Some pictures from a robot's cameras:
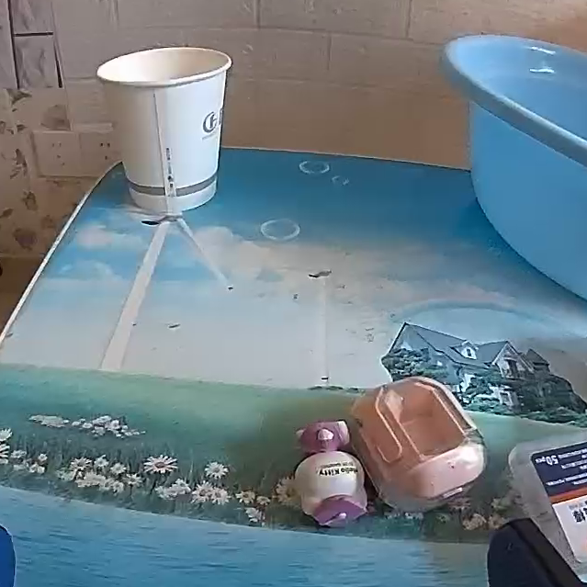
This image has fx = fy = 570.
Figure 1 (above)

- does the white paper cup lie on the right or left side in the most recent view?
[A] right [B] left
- B
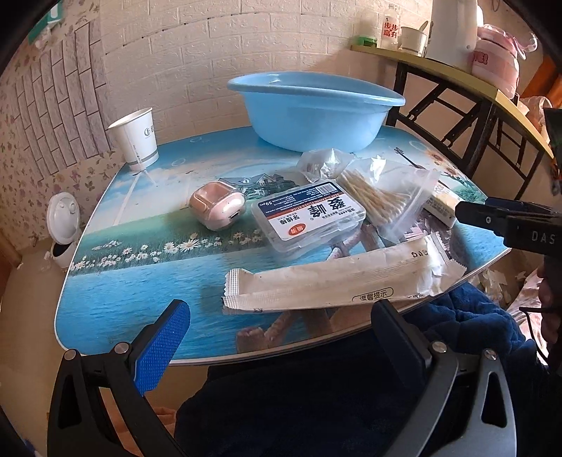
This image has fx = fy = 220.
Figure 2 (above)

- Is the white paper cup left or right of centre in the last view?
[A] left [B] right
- A
